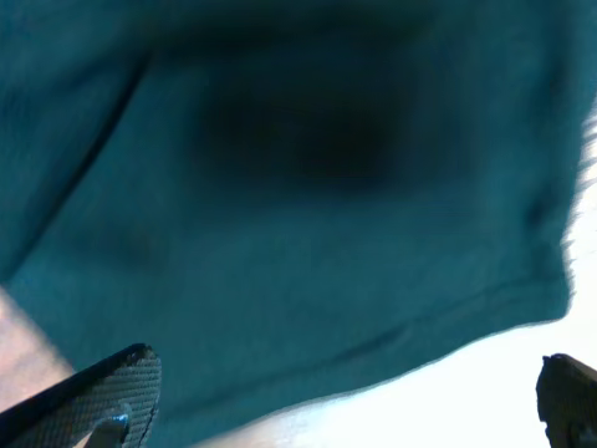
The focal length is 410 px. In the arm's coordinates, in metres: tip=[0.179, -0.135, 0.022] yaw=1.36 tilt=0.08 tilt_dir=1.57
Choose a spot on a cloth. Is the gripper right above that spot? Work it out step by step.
Cloth: at (264, 176)
Going straight down, the gripper lands at: (340, 288)
Offset right in the image ≈ -0.020 m
Offset up in the image ≈ 0.038 m
Image right, in the arm's axes = (cos(yaw), sin(yaw)) = (cos(1.36), sin(1.36)) = (0.209, 0.978)
Image up, in the arm's axes = (-sin(yaw), cos(yaw)) = (-0.978, 0.209)
Move = offset right * image right + offset up * image up = -0.020 * (0.209, 0.978) + 0.038 * (-0.978, 0.209) = (-0.041, -0.012) m
Goal = tip + move = (0.179, -0.135) + (-0.041, -0.012) = (0.138, -0.147) m
Distance to move = sqrt((-0.041)^2 + (-0.012)^2) = 0.043 m
Lined up (within 0.02 m)? 0.043 >= 0.02, so no
